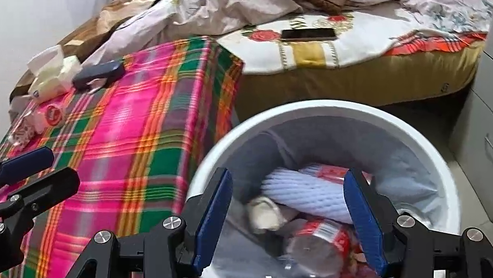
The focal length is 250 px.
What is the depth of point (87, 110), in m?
0.33
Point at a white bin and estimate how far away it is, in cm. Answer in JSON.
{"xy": [363, 134], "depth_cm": 27.3}
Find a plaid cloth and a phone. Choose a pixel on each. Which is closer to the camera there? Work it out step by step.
Plaid cloth: pixel (137, 138), depth ~ 27.3 cm
Phone: pixel (303, 34), depth ~ 68.8 cm
Depths: 27.3 < 68.8
Answer: plaid cloth
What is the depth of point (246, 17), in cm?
76.4
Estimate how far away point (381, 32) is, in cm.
67.4
